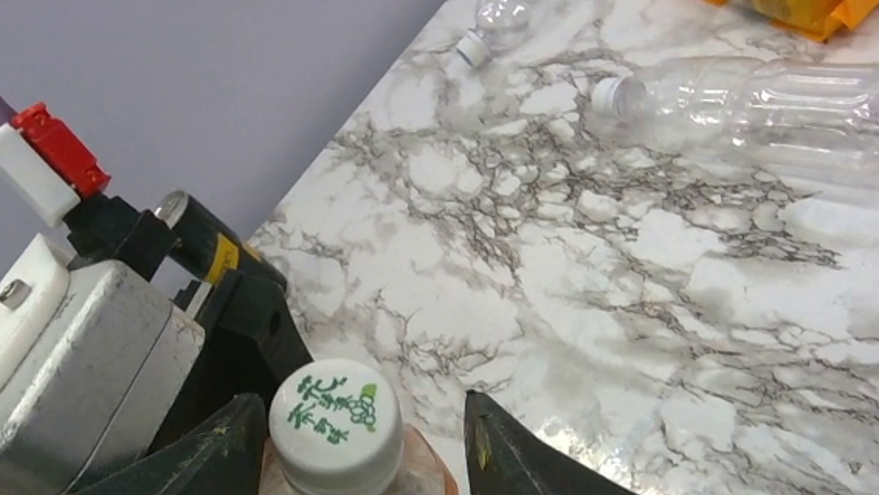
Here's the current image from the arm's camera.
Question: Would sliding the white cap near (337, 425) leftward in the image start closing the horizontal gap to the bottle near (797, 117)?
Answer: no

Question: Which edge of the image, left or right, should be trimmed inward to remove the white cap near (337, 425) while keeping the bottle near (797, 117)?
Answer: left

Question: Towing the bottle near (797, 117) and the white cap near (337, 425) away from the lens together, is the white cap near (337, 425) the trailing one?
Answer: yes

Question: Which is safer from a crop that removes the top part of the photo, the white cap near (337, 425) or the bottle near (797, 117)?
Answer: the white cap

